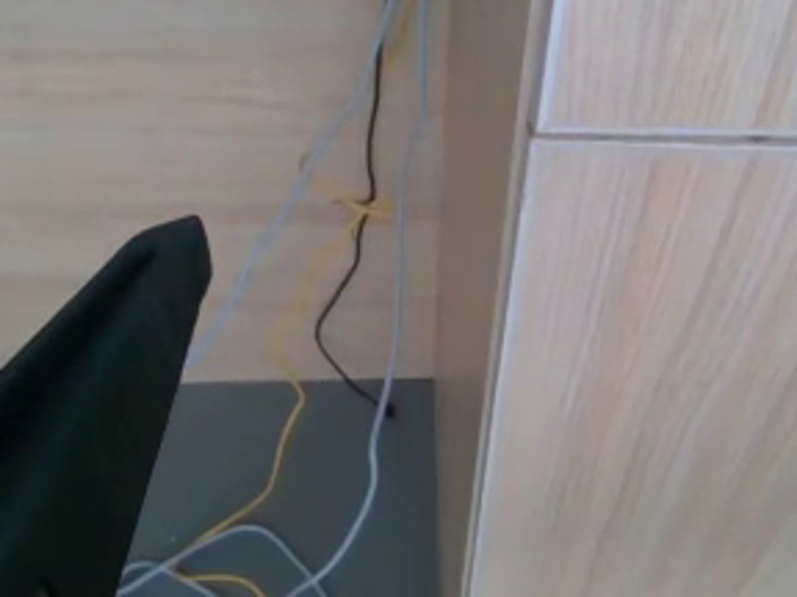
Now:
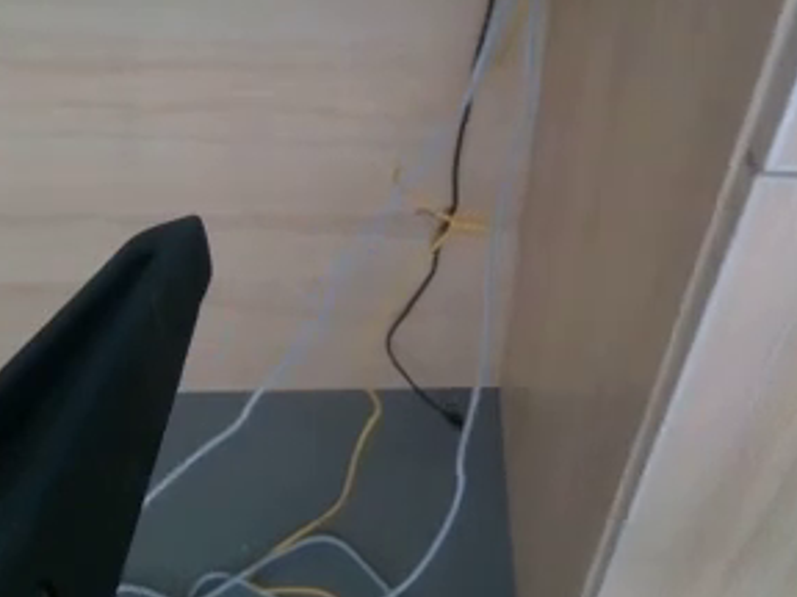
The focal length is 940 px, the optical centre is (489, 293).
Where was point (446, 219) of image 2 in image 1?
[363, 209]
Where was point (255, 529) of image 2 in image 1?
[184, 519]
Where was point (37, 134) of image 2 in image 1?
out of view
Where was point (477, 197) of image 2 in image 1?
[394, 186]
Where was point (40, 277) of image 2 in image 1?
out of view
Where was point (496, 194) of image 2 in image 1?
[413, 183]
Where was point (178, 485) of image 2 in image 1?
hidden
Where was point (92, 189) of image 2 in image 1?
[9, 180]
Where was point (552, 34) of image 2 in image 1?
[448, 20]
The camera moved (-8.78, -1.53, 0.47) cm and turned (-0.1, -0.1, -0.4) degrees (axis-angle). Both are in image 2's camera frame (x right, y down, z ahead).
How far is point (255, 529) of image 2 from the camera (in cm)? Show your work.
Match in image 1: (184, 519)
Lens distortion: small
With the camera's turn undone = (184, 519) rotated by (0.1, 0.1, 0.4) degrees = (184, 515)
Parallax in x = 184 - 255 = -71 px
Pixels from centre = 184 - 489 = -305 px
Depth = (focal length * move right - pixels from centre * move ahead) / parallax = (940 * (-8.78) - (-305) * 0.47) / (-71) = (-8253.2 - (-143.35)) / (-71) = -8109.85 / (-71) = 114.2 cm
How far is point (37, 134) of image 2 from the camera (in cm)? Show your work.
Match in image 1: out of view, so can't triangulate
Estimated depth ~ 93.8 cm
